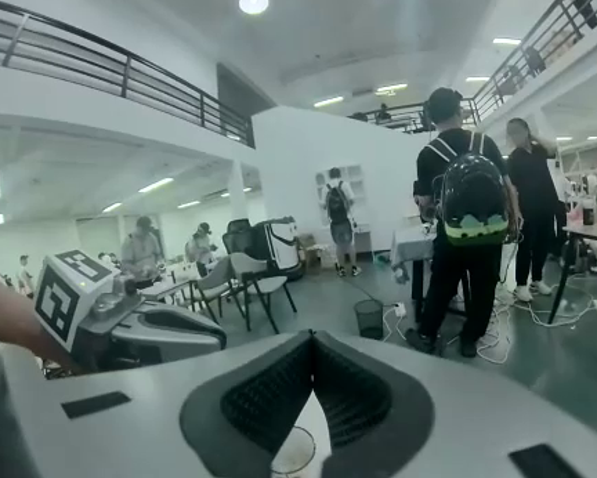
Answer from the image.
Query: Estimate the camera's range to point (126, 152).
Result: 3.27 metres
Query: From the camera, how far is point (235, 307)?
Result: 3.57 metres
Query: Length of the straight line joining point (482, 100) and point (126, 152)?
Result: 9.53 metres
Query: Are the camera and point (209, 297) separated by more than 6 metres? (yes/no)
Result: no
Query: depth from camera for point (292, 196)
Result: 5.18 metres
